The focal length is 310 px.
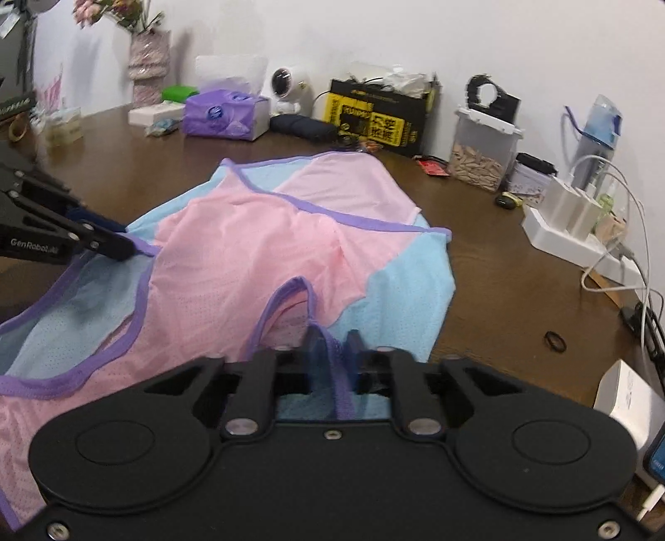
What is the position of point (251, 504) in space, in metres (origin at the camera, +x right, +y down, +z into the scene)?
(-0.013, 0.037, 0.036)

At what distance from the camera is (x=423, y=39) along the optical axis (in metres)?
0.45

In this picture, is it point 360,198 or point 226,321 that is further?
point 360,198

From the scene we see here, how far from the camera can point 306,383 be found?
0.09m

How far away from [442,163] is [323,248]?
369 mm

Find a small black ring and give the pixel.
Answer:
(556, 342)

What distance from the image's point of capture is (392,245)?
0.897 feet

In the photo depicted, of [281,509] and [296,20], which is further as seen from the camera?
[296,20]

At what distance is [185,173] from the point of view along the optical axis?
34.6cm

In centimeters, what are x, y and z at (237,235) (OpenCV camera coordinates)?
(-8.2, -2.6, 24.8)

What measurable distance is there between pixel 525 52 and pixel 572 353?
502 mm

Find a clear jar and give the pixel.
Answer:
[482,150]

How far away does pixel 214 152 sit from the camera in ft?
1.37

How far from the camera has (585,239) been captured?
0.994ft

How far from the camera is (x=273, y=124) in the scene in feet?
1.71

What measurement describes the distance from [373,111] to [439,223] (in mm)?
280

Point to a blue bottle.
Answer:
(599, 133)

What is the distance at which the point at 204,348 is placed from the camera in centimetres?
15.2

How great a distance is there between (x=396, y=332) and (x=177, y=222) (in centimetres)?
20.5
